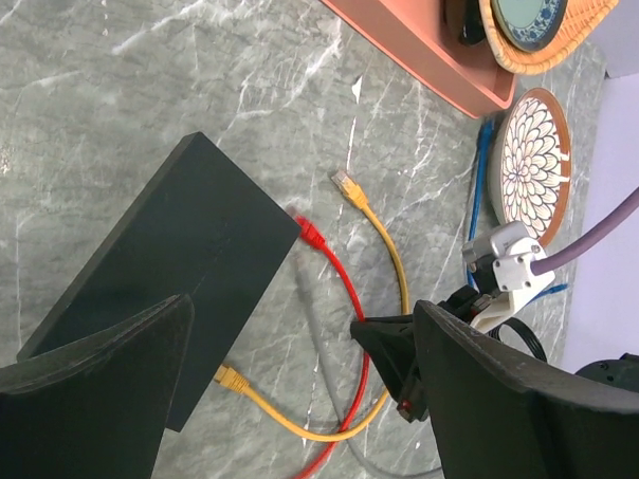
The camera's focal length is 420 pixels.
Along the gripper's pointing direction, the red plug at (310, 233) lies ahead of the fingertips by 142 millimeters.
